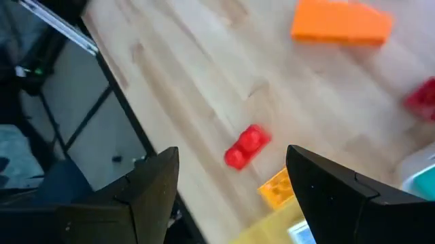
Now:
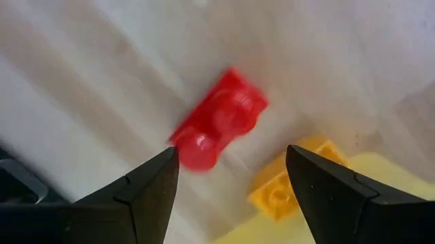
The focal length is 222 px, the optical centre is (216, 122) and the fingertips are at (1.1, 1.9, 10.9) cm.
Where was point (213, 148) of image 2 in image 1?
[242, 159]
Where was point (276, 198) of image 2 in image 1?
[274, 191]
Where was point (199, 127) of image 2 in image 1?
[236, 146]
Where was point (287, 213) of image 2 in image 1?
[280, 203]
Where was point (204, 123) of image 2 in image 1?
[238, 144]
